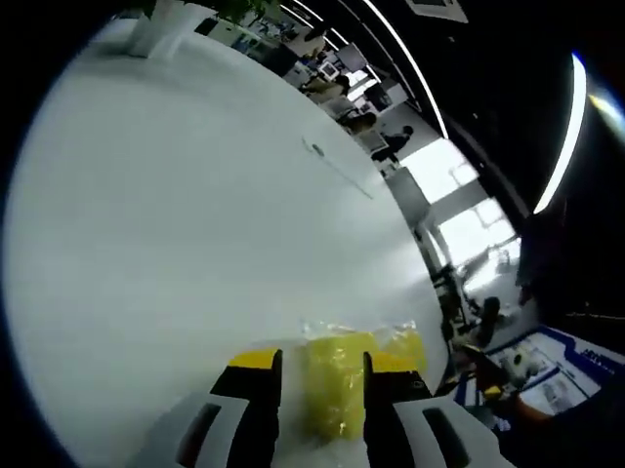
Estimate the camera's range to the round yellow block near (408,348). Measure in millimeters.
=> 245 millimeters
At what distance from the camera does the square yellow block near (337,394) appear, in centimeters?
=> 12.4 centimeters
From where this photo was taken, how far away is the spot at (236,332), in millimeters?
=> 129 millimeters
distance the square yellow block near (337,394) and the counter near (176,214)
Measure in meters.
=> 0.179 meters
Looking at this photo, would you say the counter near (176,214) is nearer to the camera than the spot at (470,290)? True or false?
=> true
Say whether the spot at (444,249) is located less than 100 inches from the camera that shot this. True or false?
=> false
